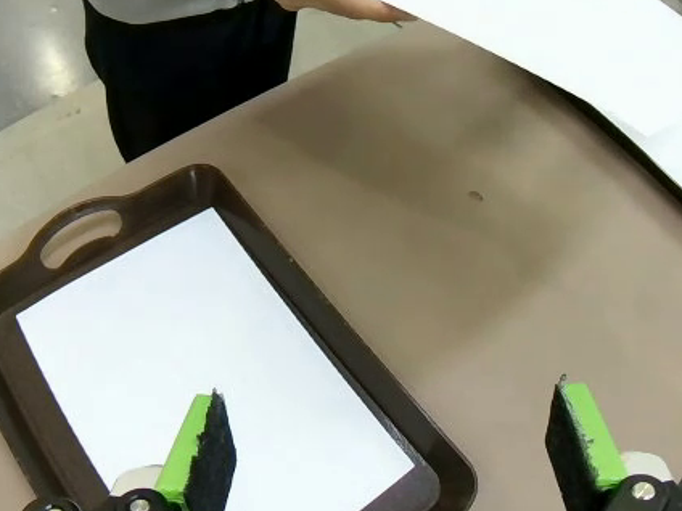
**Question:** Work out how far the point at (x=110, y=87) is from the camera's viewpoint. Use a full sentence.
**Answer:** Seen from the camera, the point at (x=110, y=87) lies at a depth of 78.1 cm.

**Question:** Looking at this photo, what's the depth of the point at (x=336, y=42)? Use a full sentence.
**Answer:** The distance from the camera to the point at (x=336, y=42) is 203.6 cm.

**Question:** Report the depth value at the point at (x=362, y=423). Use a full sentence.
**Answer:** Along the camera's viewing axis, the point at (x=362, y=423) is 46.0 cm out.

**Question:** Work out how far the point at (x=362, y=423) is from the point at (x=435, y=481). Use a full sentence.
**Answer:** The straight-line distance between the point at (x=362, y=423) and the point at (x=435, y=481) is 7.6 cm.

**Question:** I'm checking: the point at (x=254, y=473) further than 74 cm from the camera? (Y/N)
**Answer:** N.

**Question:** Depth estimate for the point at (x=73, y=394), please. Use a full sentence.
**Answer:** Measured from the camera, the point at (x=73, y=394) is 43.7 cm away.

